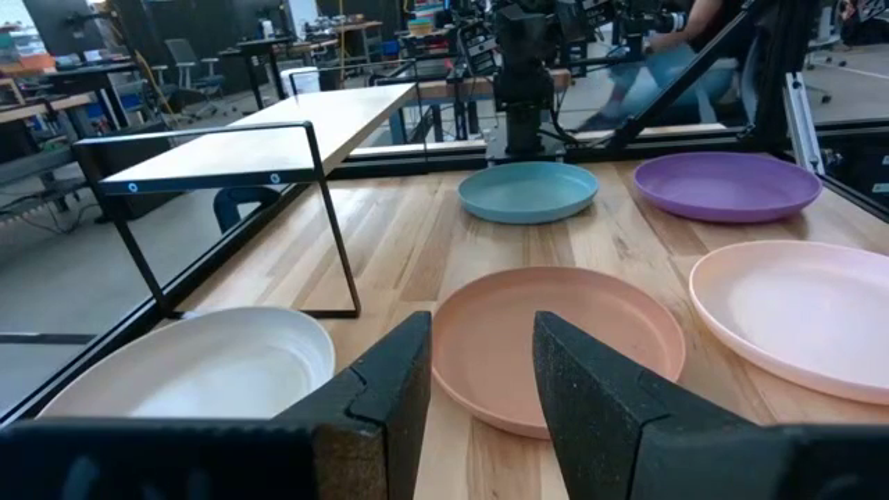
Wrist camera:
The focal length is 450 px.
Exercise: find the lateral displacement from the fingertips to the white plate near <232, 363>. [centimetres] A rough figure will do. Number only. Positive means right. -19
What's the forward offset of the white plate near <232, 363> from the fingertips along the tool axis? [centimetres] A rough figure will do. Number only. 22
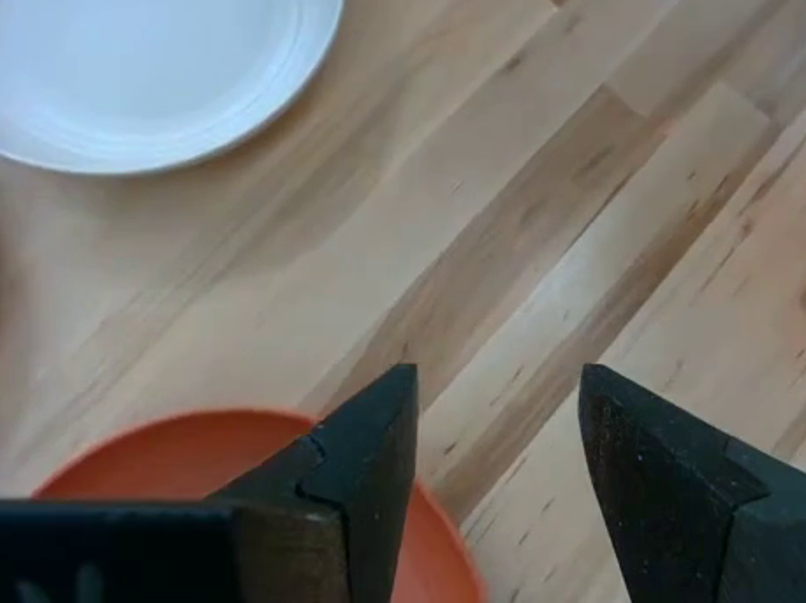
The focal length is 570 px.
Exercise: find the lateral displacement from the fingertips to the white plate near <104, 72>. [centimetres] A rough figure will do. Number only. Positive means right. -18
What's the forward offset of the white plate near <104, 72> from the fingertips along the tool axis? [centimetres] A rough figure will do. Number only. 19
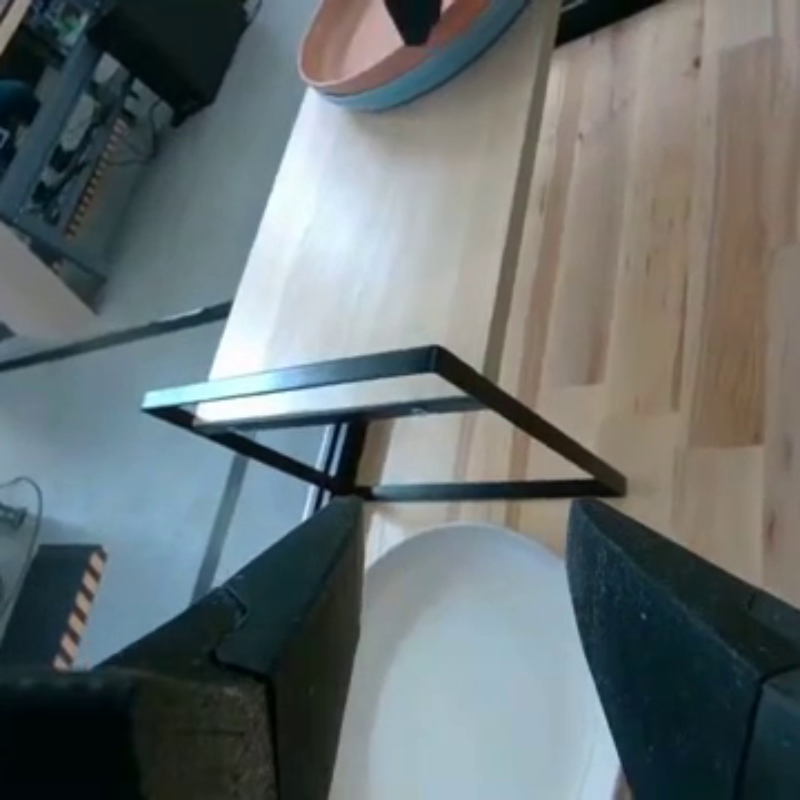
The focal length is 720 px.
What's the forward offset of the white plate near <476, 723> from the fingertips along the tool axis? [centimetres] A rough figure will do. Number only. 21
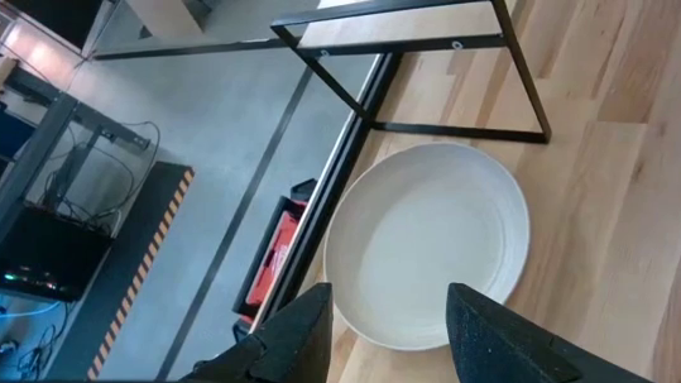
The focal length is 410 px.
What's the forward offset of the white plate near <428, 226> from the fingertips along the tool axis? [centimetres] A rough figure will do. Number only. 28
